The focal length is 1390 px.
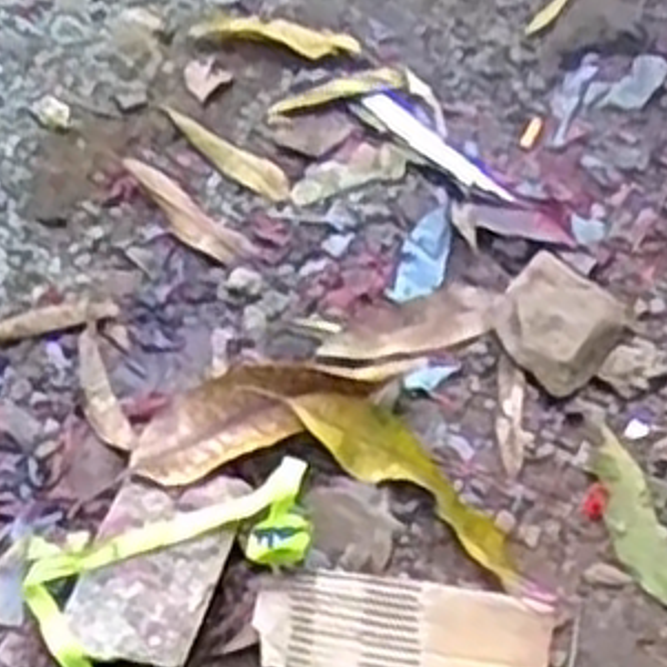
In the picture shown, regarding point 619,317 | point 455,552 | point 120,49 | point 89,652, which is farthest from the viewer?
point 120,49

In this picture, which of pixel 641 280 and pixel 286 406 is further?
pixel 641 280

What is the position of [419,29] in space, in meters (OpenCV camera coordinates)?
(0.064, -0.223, 1.052)

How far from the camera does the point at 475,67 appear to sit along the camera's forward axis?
3.393 ft

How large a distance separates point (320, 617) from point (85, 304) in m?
0.251

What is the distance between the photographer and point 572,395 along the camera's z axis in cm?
86.5

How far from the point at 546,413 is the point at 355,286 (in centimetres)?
14.8

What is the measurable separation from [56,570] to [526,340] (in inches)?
12.53

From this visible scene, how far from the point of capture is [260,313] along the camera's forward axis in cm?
88.4

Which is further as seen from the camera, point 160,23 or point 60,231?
point 160,23

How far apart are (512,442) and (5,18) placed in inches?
18.31

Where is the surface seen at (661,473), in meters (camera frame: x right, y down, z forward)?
(0.199, 0.085, 0.842)

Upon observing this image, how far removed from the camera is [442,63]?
1.031 metres

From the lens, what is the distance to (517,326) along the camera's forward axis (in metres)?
0.879

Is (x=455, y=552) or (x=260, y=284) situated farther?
(x=260, y=284)

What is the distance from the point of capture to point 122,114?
0.959 meters

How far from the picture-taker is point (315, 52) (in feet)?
3.311

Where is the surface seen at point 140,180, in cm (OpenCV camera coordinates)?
(-12.7, -10.0, 93.0)

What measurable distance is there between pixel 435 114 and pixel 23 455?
38.1 centimetres

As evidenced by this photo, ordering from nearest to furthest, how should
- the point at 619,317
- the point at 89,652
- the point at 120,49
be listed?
the point at 89,652, the point at 619,317, the point at 120,49

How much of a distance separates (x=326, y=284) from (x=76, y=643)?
29.4cm

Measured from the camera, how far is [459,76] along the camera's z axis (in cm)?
102.3

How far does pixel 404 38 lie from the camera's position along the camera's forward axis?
1.043m
